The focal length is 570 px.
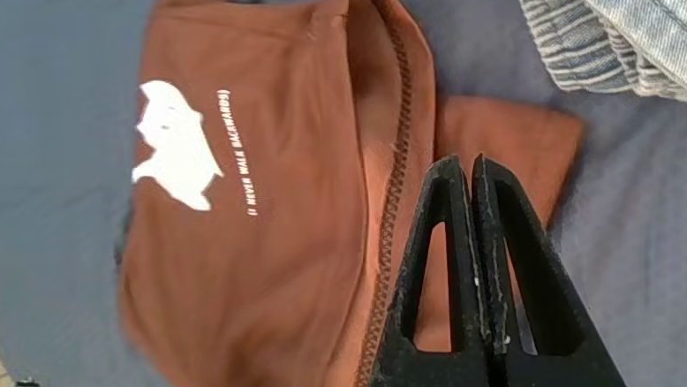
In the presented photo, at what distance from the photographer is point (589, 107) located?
256 millimetres

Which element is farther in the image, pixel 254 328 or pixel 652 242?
pixel 254 328

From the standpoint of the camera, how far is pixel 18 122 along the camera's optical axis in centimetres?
45.7

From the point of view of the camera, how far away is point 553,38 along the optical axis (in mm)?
245

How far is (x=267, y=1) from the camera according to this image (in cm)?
33.9

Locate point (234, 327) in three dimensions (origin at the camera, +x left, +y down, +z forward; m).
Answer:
(0.063, 0.078, 0.348)

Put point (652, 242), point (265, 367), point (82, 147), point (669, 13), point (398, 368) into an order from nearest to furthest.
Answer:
point (398, 368) → point (669, 13) → point (652, 242) → point (265, 367) → point (82, 147)

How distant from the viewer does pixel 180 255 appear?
1.181 feet

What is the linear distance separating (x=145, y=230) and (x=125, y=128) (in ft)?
0.254

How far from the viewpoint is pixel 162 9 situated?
332 mm

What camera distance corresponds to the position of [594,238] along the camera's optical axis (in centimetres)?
26.6

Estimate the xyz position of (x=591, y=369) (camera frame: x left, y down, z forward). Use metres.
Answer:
(-0.033, 0.024, 0.073)

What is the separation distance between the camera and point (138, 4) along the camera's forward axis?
0.390 meters

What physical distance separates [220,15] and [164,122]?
72mm

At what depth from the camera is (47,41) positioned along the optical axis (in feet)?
1.428

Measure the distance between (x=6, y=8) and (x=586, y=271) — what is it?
44.5 centimetres

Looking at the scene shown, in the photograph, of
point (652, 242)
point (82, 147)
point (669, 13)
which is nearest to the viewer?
point (669, 13)

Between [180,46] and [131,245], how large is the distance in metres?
0.134

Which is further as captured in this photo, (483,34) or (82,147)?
(82,147)

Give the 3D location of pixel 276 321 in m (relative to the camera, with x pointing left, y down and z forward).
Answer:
(0.036, 0.072, 0.331)

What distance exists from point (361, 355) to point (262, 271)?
7.7 centimetres

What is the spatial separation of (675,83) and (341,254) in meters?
0.176

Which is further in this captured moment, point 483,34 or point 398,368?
point 483,34
